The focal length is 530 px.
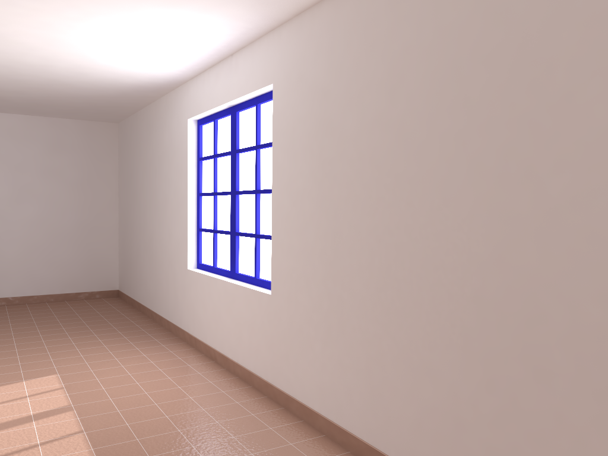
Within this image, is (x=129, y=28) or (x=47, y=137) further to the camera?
(x=47, y=137)

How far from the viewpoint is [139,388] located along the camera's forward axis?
3.77 meters

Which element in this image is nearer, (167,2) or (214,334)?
(167,2)

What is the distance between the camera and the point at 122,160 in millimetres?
7377

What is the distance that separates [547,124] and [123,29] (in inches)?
113

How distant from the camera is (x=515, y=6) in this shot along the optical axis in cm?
194

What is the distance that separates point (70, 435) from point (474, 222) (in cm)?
250

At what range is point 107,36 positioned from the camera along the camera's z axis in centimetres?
371

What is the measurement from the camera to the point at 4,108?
6479mm

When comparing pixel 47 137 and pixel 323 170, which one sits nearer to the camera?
pixel 323 170

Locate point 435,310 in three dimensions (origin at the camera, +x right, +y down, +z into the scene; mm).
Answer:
(573, 359, 2295)

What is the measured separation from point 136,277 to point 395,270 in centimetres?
496

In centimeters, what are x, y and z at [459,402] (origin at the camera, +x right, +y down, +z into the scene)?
(65, 72, 218)

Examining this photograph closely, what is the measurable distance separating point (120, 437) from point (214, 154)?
254 centimetres

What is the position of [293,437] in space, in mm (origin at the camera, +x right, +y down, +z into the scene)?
(-59, 1191, 2988)

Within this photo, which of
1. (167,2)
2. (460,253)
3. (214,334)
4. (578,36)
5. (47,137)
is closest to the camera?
(578,36)

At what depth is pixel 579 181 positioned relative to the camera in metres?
1.74

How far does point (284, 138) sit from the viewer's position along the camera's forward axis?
3.43 meters

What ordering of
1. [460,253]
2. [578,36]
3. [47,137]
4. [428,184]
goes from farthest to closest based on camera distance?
[47,137], [428,184], [460,253], [578,36]

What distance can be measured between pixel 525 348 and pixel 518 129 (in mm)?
801

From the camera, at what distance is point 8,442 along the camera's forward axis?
9.48 feet

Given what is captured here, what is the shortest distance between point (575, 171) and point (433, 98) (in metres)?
0.75

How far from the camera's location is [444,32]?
2236mm
